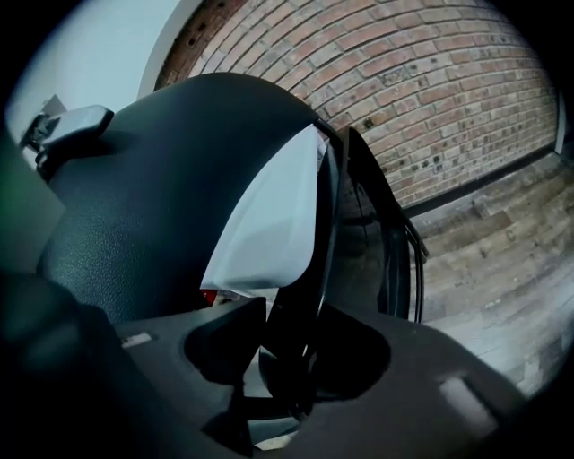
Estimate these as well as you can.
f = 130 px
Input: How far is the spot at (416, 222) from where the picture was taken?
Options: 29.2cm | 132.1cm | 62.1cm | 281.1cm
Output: 62.1cm
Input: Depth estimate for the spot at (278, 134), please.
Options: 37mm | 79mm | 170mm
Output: 170mm
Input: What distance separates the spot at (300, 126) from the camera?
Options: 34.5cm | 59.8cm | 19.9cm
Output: 19.9cm
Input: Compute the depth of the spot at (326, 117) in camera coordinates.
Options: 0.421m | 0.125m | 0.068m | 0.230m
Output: 0.421m
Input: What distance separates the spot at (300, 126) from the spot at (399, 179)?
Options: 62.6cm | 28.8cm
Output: 62.6cm
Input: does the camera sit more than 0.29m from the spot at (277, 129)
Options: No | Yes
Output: No
